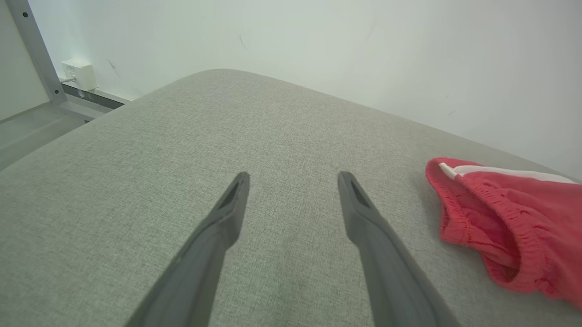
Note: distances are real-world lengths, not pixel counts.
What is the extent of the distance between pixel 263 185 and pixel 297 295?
0.332 ft

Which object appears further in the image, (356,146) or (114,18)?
(114,18)

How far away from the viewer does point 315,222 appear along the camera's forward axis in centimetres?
19.7

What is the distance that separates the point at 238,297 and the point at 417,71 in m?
0.609

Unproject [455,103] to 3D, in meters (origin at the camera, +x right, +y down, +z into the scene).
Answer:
(0.411, -0.177, 0.549)

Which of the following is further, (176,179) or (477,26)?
(477,26)

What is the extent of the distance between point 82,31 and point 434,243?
1084 millimetres

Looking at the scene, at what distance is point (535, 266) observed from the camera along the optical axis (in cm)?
15.2

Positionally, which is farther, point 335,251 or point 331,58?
point 331,58

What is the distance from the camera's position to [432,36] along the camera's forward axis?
48.2cm

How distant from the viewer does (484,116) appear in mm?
548

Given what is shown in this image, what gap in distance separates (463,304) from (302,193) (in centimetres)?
15.7

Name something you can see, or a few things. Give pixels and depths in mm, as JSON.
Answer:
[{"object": "shorts", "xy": [513, 214], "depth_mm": 171}, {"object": "white box", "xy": [79, 72], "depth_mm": 728}]

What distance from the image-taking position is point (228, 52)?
609mm

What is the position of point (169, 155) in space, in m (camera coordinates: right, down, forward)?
(-0.128, -0.019, 0.229)

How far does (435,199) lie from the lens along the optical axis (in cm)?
23.9

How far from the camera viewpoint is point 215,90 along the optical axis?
0.359 metres

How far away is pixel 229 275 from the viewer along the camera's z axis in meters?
0.159
